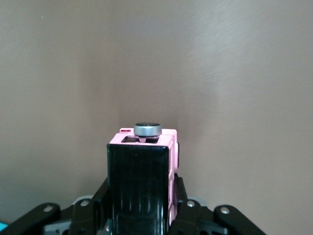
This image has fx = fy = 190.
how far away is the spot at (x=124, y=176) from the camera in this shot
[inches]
4.8 in.
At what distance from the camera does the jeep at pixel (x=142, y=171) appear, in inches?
4.7 in.
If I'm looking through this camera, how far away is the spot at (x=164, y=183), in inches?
4.7 in.
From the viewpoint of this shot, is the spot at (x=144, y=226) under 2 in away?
No.
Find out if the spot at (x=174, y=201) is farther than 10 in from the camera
No.
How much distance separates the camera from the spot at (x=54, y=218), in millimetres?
103 mm.
